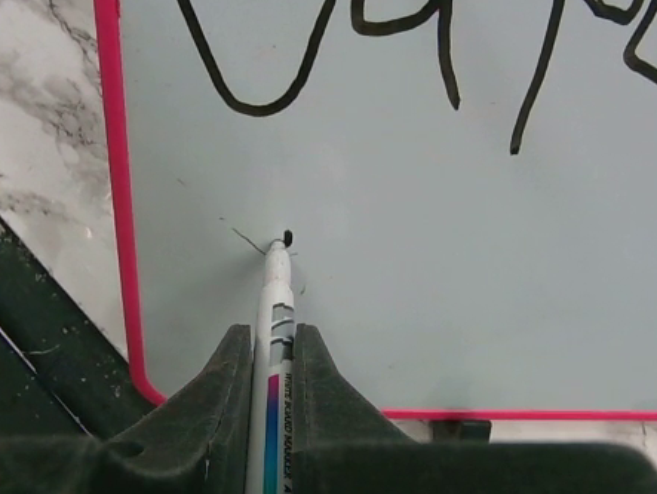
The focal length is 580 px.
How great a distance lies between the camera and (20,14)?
0.30 m

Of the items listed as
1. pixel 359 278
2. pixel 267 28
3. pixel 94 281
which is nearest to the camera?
pixel 267 28

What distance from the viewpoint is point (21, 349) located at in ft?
0.84

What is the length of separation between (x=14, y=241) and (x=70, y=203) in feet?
0.11

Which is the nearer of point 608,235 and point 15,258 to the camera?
point 608,235

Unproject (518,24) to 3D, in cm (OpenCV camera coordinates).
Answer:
(5.0, -5.8, 15.6)

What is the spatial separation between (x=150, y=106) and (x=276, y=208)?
48mm

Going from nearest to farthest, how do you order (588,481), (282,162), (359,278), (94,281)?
(588,481), (282,162), (359,278), (94,281)

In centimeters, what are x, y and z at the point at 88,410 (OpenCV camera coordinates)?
(-10.5, 7.1, 24.7)

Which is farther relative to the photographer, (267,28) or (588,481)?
(267,28)

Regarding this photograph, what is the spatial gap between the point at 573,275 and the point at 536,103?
71 millimetres

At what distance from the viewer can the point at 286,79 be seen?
0.16 m

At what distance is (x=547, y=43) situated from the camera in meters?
0.16

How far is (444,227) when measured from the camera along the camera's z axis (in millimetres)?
191

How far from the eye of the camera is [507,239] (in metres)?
0.20

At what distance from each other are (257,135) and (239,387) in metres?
0.08

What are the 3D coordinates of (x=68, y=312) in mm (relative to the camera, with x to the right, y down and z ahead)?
(-120, 30, 263)

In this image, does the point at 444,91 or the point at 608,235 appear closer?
the point at 444,91

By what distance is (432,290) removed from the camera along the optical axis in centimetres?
20.6

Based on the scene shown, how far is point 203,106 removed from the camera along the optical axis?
15.8cm

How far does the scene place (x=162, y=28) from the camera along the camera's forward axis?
0.14m

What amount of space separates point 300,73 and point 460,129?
0.05m
